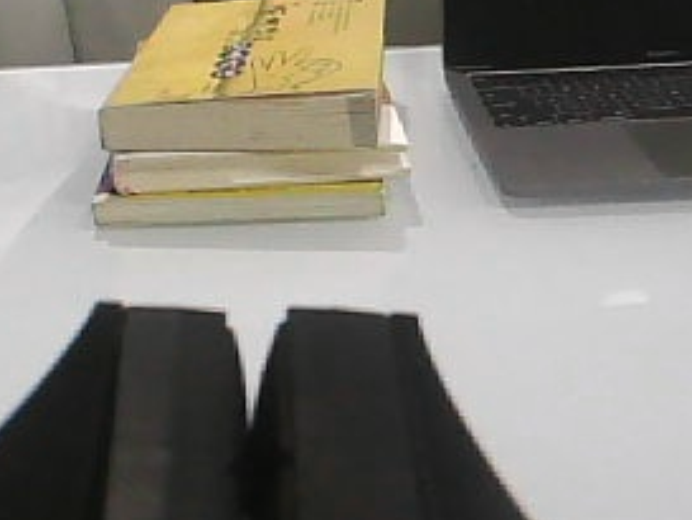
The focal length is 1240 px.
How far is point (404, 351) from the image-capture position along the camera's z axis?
0.362 ft

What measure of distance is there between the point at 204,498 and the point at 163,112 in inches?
21.83

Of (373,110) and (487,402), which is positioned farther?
(373,110)

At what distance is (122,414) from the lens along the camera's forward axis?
3.82 inches

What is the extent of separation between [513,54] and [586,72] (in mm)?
49

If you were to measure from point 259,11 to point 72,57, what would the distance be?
0.42 meters

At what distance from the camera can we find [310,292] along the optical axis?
0.58m

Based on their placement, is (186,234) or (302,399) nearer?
(302,399)

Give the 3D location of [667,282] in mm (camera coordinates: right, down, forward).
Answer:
(145, 9, 581)

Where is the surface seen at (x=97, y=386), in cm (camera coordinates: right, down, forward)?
(-2.0, 1.0, 10.1)

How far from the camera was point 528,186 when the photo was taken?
2.172ft

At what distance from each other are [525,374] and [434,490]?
0.43m

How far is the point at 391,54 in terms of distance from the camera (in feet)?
3.02

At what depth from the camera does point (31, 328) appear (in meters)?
0.56

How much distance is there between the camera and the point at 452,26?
831 mm

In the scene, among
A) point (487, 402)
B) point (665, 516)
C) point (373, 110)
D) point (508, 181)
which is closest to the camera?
point (665, 516)

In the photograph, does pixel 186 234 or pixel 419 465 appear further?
pixel 186 234

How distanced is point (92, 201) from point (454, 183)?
199mm

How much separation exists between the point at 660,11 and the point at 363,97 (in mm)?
310

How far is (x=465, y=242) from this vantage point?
2.051 ft

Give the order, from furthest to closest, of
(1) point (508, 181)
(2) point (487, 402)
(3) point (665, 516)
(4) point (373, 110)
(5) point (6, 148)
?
1. (5) point (6, 148)
2. (1) point (508, 181)
3. (4) point (373, 110)
4. (2) point (487, 402)
5. (3) point (665, 516)

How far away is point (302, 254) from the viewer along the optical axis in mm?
615

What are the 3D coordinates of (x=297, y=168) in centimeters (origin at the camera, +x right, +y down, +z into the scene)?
(-2.5, -4.7, 64.4)
